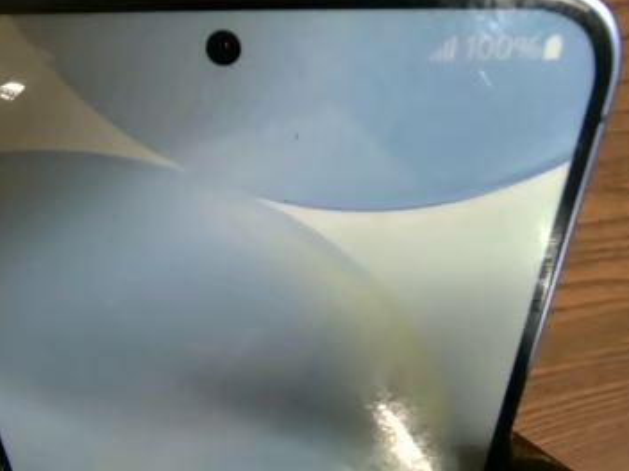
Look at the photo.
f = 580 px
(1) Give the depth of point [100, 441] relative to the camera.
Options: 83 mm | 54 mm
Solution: 83 mm
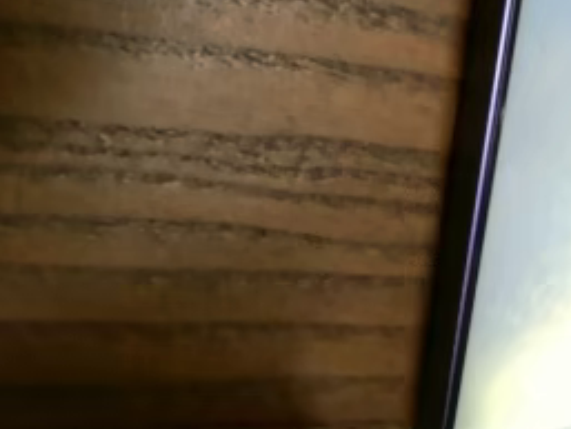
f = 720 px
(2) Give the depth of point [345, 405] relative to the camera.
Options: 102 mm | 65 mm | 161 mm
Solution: 102 mm
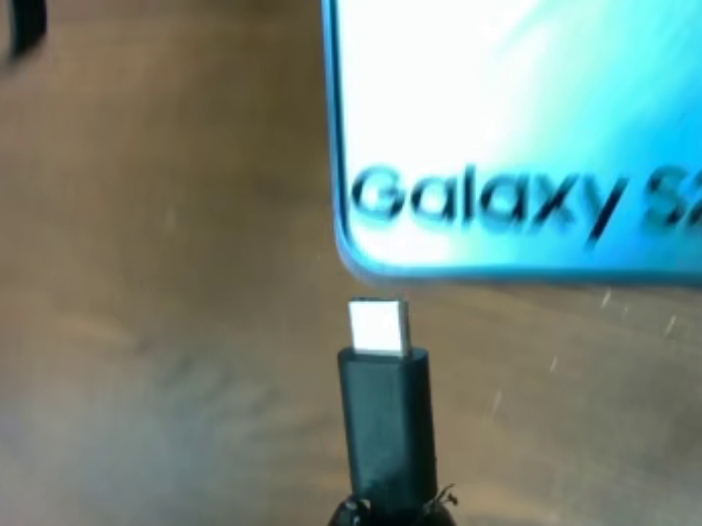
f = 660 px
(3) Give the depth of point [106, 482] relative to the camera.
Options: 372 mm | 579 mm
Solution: 372 mm
